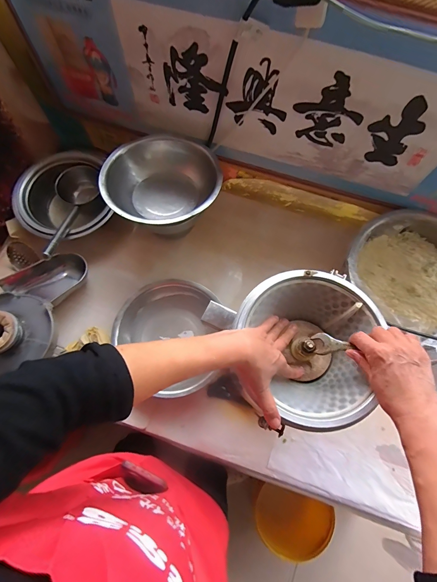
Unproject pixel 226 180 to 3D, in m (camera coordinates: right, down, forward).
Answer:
(0.027, -0.390, 1.044)

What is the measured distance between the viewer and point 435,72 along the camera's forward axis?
1.913ft

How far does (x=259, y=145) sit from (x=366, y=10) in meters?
0.38

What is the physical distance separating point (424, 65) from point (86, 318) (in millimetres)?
1019

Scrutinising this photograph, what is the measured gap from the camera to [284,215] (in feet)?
3.56

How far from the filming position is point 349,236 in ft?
3.38

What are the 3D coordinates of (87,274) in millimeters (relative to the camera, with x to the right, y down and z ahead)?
(-393, -49, 887)

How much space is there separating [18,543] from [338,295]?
469 mm

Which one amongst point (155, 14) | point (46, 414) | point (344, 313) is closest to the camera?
point (46, 414)

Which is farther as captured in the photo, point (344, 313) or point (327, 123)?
point (327, 123)

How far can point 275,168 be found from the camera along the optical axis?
95.2 centimetres

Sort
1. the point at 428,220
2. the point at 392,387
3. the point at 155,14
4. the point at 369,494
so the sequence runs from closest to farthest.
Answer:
the point at 392,387
the point at 155,14
the point at 369,494
the point at 428,220

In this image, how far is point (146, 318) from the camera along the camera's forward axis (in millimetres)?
867

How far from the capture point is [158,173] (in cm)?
84.7

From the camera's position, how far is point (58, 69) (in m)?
0.92

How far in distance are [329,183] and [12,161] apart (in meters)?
0.98

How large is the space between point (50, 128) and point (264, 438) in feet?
3.79

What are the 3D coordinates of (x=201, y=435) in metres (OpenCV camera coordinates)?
(-0.045, 0.387, 0.788)

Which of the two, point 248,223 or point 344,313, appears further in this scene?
point 248,223

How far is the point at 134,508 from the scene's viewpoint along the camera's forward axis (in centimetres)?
33.6

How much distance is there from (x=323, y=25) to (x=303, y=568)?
5.477 ft

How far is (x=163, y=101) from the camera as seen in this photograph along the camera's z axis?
84.4 cm
